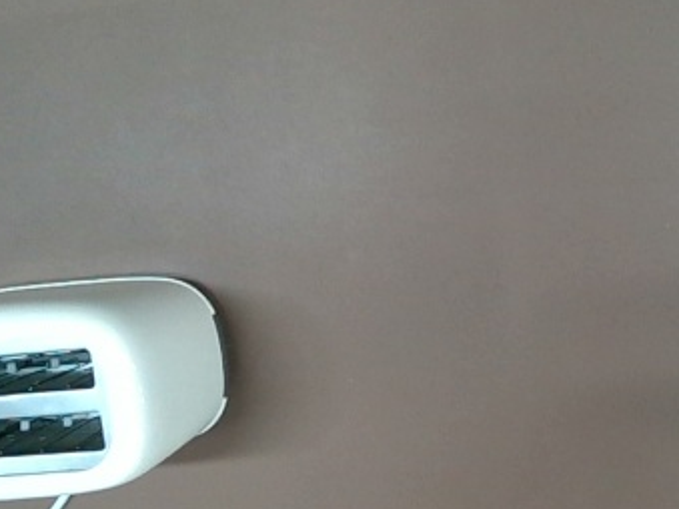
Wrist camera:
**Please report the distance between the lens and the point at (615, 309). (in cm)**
60.9

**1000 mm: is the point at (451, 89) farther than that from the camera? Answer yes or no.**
no

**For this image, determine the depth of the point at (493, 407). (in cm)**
63.2

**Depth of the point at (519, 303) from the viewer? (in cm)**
62.3

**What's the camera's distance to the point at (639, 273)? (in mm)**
603

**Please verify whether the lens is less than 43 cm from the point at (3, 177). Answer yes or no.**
no

